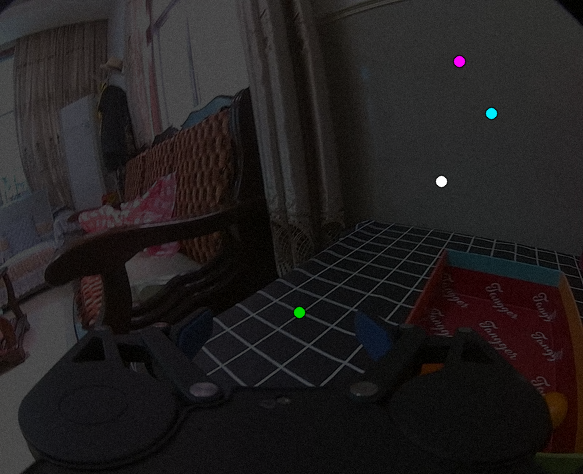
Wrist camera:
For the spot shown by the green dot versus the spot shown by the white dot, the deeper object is the spot shown by the white dot.
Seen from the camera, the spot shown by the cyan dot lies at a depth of 35.2 cm.
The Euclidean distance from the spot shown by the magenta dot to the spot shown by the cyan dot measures 12.0 cm.
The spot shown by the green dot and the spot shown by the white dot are 40.7 cm apart.
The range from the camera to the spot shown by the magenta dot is 35.1 cm.
